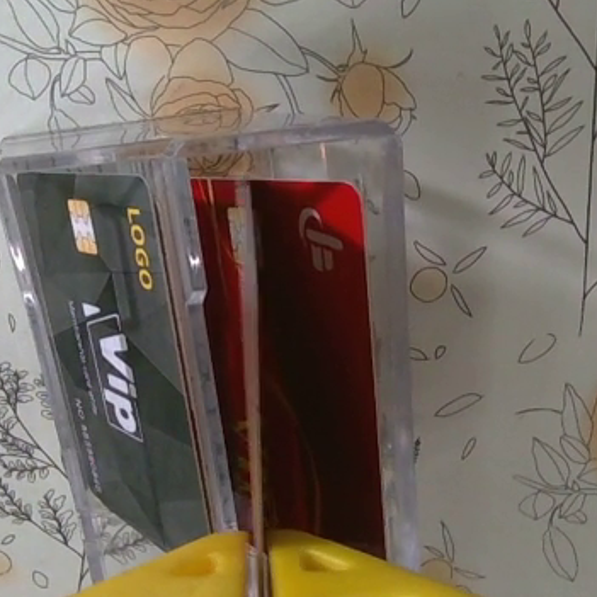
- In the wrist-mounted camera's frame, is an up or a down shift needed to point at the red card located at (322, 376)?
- up
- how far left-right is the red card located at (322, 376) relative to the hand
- 1.2cm right
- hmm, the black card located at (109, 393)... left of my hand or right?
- left
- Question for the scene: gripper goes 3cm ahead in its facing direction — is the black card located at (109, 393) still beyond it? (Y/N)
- Y
